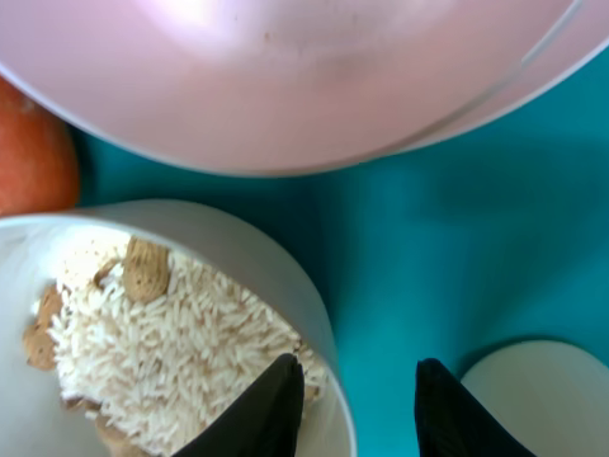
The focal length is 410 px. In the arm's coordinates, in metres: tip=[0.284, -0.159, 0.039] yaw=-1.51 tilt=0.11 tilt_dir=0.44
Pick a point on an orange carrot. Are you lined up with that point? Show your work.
Orange carrot: at (17, 175)
Where the gripper would land: (362, 284)
Offset right in the picture ≈ -0.086 m
Offset up in the picture ≈ 0.041 m
Picture right, in the arm's axes = (cos(yaw), sin(yaw)) = (cos(-1.51), sin(-1.51)) = (0.061, -0.998)
Picture up, in the arm's axes = (-sin(yaw), cos(yaw)) = (0.998, 0.061)
Move = offset right × picture right + offset up × picture up = -0.086 × (0.061, -0.998) + 0.041 × (0.998, 0.061) = (0.036, 0.088) m
Target = tip + move = (0.284, -0.159) + (0.036, 0.088) = (0.320, -0.071) m
Distance to move = √(0.036² + 0.088²) = 0.095 m
Lined up (within 0.02 m)? 0.095 ≥ 0.02, so no
